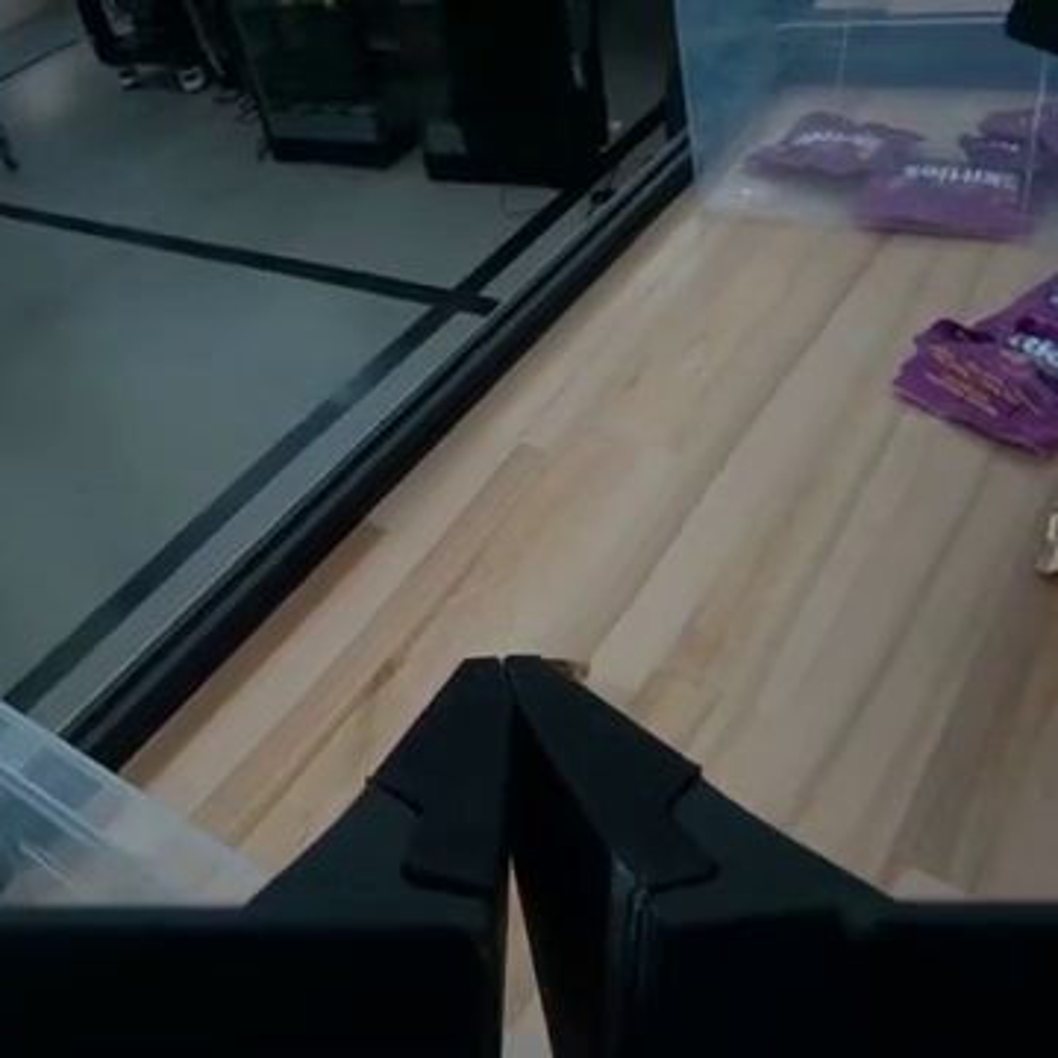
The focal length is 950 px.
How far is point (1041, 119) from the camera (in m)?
0.436
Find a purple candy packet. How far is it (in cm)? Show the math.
Pixel: (938, 195)
Endpoints: (941, 234), (947, 163)
Size in the image = √((947 − 941)² + (234 − 163)²) = 71 px
Actual size ≈ 3.5 cm
Distance from the camera = focal length × actual size ÷ size in the image = 950 × 3.5 ÷ 71 = 46.8 cm
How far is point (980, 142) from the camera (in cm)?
45.7
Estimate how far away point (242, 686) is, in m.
0.388
